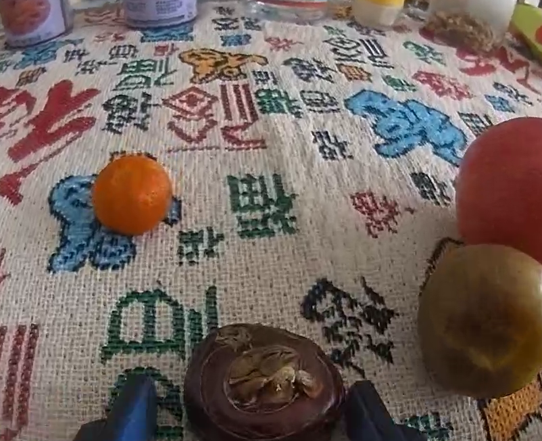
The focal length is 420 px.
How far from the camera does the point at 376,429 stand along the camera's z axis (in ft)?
0.279

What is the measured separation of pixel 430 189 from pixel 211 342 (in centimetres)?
13.2

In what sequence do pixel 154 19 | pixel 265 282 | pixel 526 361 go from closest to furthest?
pixel 526 361, pixel 265 282, pixel 154 19

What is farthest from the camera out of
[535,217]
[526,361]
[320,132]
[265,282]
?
[320,132]

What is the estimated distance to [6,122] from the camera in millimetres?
213

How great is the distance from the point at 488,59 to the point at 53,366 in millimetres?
408

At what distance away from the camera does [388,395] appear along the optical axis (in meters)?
0.119

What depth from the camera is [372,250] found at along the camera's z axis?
0.160m

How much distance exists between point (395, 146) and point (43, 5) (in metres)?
0.295

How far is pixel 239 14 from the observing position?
33.9 cm

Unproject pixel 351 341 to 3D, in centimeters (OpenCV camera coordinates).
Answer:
(2.7, 3.9, 13.2)

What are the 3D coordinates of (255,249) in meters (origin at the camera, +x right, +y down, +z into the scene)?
(-0.006, 0.011, 0.157)

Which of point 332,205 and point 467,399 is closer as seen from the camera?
point 467,399

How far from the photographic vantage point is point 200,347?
0.111 meters

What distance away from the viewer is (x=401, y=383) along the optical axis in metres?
0.123

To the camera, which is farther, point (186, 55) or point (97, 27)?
point (97, 27)

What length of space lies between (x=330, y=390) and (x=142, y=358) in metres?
0.060

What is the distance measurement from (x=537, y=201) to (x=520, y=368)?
0.179 ft

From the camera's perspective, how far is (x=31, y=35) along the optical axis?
0.945ft

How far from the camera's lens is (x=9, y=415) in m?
0.103

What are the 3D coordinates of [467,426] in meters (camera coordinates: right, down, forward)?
(0.065, 0.064, 0.113)

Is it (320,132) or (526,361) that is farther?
(320,132)

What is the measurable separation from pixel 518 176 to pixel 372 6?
275mm
